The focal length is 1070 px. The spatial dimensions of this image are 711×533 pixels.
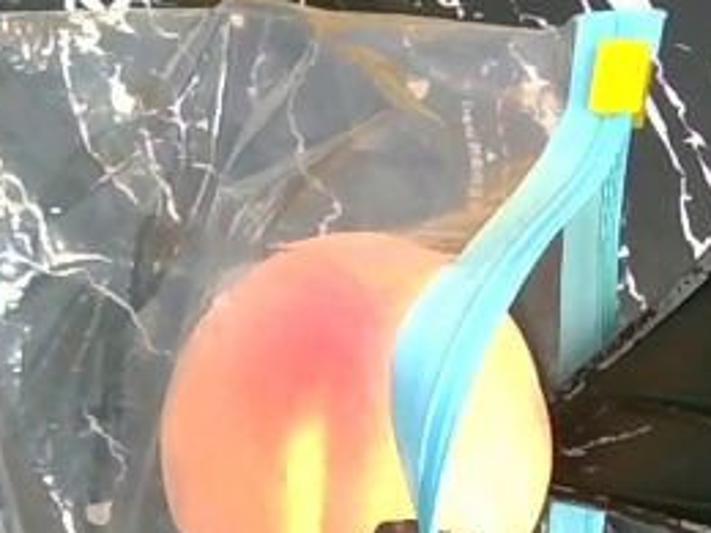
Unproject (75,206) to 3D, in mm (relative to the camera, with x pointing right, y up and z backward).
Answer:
(-63, 13, -251)

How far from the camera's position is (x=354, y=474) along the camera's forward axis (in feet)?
0.574

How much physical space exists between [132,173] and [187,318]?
36mm

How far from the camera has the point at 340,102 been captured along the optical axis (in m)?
0.281

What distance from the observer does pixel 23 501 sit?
22.9 cm

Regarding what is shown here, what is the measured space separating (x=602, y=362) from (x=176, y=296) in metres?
0.101

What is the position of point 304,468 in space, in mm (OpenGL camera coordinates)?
(-8, -34, -179)

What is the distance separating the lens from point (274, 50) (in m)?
0.278

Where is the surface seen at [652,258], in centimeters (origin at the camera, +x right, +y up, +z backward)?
(8.5, 0.2, -30.2)

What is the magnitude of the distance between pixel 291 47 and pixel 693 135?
12.4 centimetres

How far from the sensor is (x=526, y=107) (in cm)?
30.1

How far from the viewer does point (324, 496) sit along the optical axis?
0.177 metres

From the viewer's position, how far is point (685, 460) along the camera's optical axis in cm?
19.7

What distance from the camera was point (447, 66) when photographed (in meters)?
0.296

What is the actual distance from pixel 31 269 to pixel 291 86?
7.9 cm

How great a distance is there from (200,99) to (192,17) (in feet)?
0.069

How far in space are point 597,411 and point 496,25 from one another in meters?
0.135

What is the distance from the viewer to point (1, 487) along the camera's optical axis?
0.228 m
